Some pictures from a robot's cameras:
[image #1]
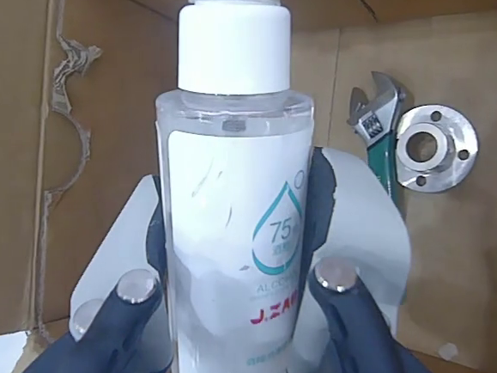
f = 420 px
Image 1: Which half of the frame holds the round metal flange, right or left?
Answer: right
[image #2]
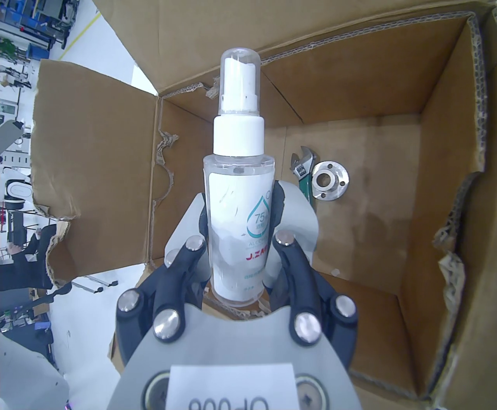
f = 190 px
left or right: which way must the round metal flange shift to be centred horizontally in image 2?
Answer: left
